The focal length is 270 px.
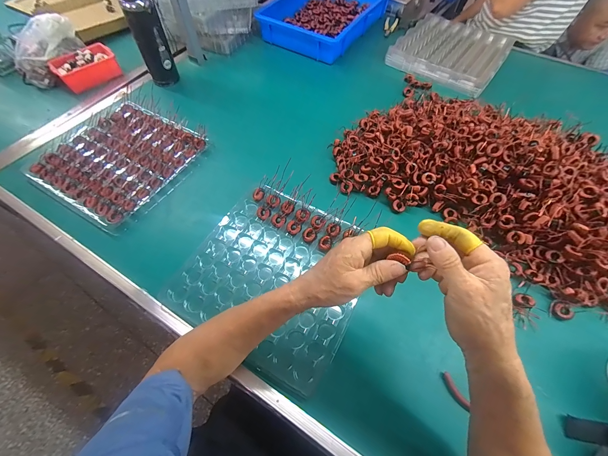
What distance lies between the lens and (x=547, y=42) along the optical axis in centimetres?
90.1

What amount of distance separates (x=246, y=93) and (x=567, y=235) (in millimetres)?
762

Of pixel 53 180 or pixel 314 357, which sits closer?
pixel 314 357

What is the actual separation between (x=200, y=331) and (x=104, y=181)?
0.411m

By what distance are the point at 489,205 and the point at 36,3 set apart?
1563 millimetres

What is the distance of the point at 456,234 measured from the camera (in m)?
0.283

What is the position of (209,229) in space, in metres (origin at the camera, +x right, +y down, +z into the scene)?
(-0.174, 0.002, 0.503)

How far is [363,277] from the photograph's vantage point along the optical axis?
0.282m

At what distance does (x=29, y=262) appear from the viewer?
3.929ft

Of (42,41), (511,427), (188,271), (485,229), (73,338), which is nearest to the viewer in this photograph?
(511,427)

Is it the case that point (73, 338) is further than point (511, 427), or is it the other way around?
point (73, 338)

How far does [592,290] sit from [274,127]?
682mm

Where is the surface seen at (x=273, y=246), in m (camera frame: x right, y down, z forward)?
(-0.056, 0.034, 0.496)

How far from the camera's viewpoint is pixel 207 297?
0.441 meters

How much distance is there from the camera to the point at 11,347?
1.011m

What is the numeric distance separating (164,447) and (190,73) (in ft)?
2.837

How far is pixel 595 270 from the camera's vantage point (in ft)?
1.453

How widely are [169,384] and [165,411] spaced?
36 millimetres

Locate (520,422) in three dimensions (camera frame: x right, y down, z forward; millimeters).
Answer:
(202, 182, 253)

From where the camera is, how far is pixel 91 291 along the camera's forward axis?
1.128m

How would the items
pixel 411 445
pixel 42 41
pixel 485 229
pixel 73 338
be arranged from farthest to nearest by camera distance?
pixel 73 338 > pixel 42 41 > pixel 485 229 > pixel 411 445

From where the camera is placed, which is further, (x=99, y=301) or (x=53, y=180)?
(x=99, y=301)

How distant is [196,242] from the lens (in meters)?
0.488
